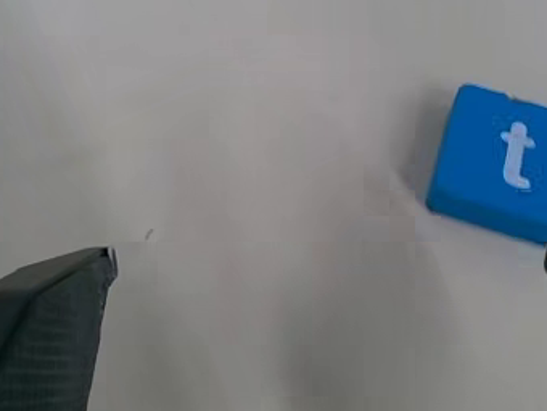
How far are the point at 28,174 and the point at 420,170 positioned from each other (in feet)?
0.30

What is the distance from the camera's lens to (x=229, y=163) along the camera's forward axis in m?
0.15

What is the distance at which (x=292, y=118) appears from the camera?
0.15m

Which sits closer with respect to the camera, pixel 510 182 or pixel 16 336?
pixel 16 336

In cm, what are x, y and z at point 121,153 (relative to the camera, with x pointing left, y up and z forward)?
(3.5, 1.2, 14.8)

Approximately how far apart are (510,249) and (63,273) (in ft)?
0.32

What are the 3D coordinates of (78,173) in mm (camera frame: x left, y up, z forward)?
(44, 7, 146)

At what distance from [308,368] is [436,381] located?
0.085 ft

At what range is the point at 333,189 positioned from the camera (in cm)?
14.6

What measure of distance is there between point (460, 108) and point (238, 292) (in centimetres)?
6.4

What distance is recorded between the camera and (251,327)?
131 mm

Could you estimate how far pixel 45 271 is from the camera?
0.296ft

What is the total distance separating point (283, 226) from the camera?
142mm

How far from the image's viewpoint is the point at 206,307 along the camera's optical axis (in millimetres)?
133

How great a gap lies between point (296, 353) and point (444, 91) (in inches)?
2.96

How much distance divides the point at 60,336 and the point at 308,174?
79 mm

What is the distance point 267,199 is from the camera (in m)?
0.14

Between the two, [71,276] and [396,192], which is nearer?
[71,276]

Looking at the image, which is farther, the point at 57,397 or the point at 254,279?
the point at 254,279

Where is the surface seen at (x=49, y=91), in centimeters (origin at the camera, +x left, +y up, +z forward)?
(5.5, 2.8, 15.8)

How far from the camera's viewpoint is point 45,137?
0.496 ft
